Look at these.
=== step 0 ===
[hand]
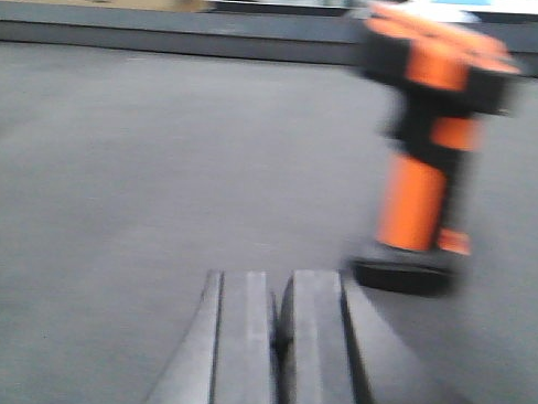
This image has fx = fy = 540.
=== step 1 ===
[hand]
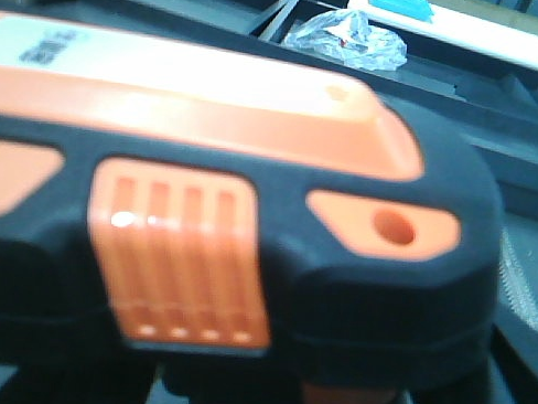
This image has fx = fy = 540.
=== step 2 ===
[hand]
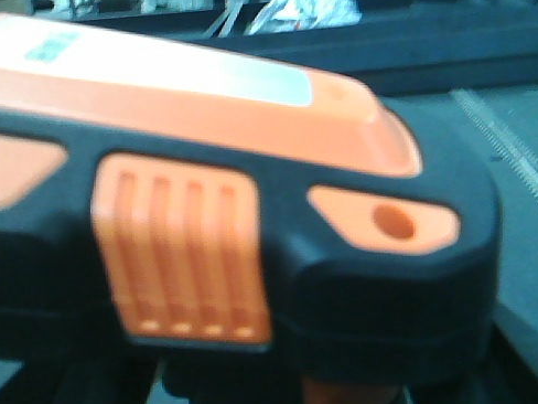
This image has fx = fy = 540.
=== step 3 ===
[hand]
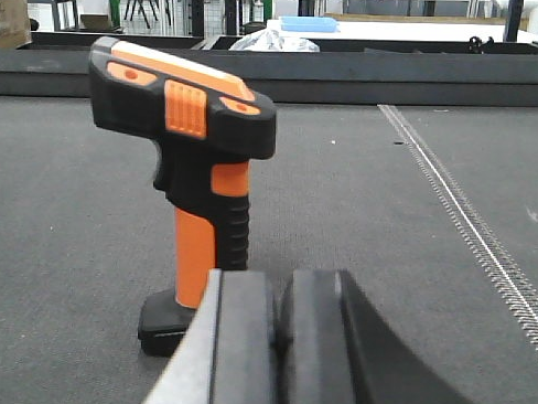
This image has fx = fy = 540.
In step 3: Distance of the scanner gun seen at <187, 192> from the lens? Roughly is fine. 306 mm
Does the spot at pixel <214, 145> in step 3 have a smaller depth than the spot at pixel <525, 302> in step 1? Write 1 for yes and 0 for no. 1
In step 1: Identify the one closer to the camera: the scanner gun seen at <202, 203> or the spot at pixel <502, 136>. the scanner gun seen at <202, 203>
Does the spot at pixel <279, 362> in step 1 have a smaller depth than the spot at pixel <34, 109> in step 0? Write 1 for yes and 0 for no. 1
